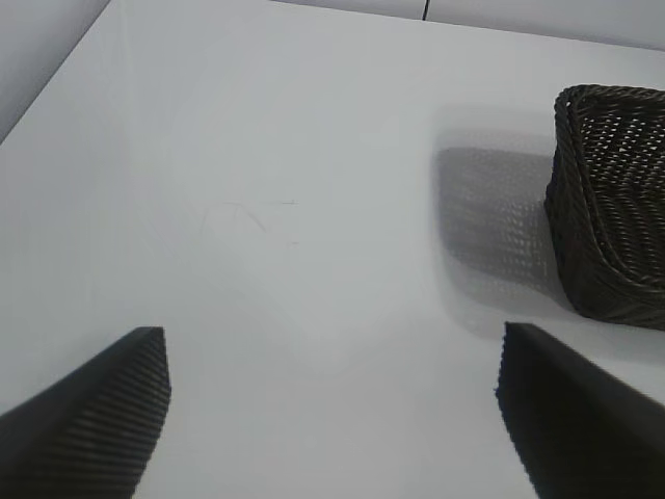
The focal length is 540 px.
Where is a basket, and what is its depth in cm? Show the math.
Pixel: (613, 208)
Edges: (604, 85), (604, 321)
Apparent span = 321 - 85 = 236 px
Real span ≈ 19.5 cm
Depth = focal length · real span / apparent span = 540 · 19.5 / 236 = 44.6 cm
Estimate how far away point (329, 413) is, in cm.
35.0
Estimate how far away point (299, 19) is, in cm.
61.7
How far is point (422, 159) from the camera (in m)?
0.501
